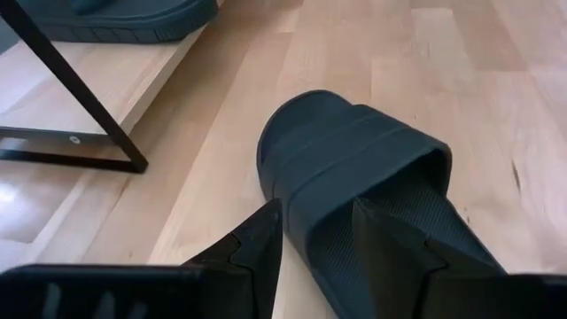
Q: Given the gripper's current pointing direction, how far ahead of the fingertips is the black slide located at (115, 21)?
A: 19.9 centimeters.
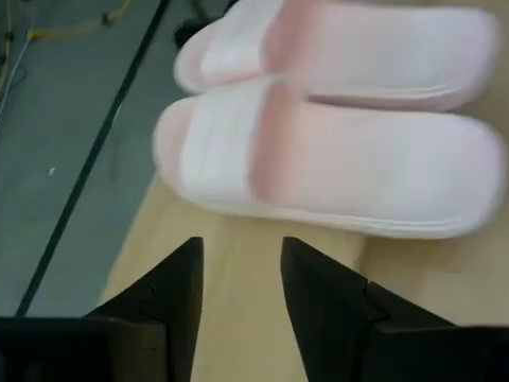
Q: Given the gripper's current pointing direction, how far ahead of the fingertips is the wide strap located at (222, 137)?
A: 14.6 centimeters.
